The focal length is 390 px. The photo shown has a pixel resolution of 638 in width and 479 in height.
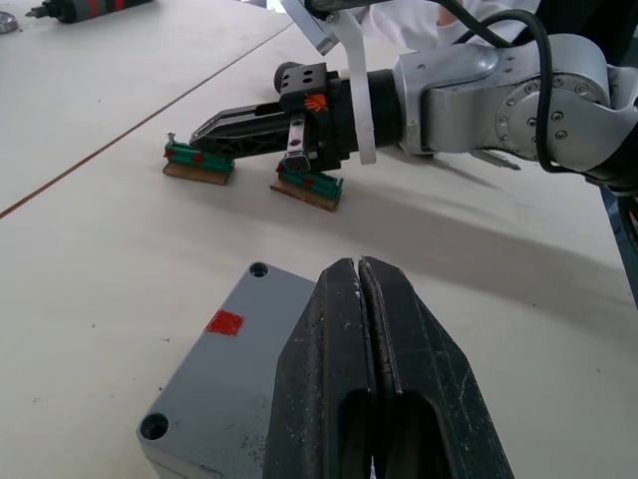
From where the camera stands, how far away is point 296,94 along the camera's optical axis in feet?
0.769

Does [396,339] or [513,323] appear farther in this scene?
[513,323]

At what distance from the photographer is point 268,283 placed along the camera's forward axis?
158mm

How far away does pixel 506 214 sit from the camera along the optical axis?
31.3cm

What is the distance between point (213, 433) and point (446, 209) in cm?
24.2

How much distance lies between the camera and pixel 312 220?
0.270 meters

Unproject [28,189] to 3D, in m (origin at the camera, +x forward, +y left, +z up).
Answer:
(0.249, 0.186, 0.031)

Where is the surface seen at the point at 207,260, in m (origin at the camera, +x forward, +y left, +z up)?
(0.230, 0.065, -0.014)

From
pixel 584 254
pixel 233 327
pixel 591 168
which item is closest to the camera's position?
pixel 233 327

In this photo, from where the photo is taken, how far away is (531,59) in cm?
21.6

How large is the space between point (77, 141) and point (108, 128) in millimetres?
27

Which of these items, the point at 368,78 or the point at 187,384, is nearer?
the point at 187,384

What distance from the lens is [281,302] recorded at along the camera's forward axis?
153mm

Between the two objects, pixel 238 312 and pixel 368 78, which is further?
pixel 368 78

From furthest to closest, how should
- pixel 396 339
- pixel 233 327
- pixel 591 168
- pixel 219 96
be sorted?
pixel 219 96 → pixel 591 168 → pixel 233 327 → pixel 396 339

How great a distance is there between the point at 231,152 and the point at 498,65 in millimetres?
175

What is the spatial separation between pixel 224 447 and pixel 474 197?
277 millimetres

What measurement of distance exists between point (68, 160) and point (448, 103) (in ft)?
0.844

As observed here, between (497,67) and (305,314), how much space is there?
0.215 meters

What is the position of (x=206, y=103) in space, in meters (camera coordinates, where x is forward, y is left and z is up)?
(0.360, 0.102, 0.123)

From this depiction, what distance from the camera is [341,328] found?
0.067m

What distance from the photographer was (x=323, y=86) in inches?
9.16

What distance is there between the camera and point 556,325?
0.238 m
